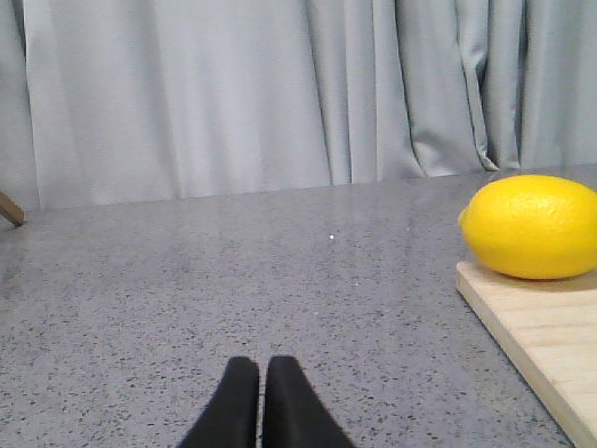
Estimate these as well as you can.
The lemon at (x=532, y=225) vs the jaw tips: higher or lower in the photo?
Higher.
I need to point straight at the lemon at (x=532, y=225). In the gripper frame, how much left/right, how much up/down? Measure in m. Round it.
Right by 0.16 m, down by 0.04 m.
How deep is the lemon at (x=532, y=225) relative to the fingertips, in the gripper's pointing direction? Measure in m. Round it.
Around 0.21 m.
